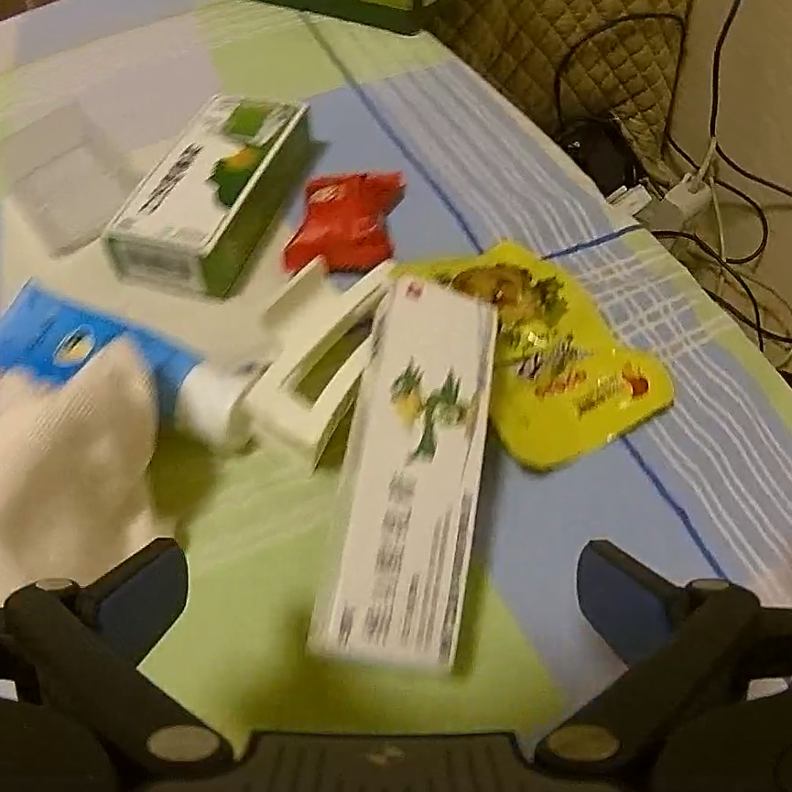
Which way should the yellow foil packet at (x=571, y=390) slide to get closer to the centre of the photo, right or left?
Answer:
left
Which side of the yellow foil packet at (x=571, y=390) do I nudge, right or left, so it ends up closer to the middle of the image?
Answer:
right
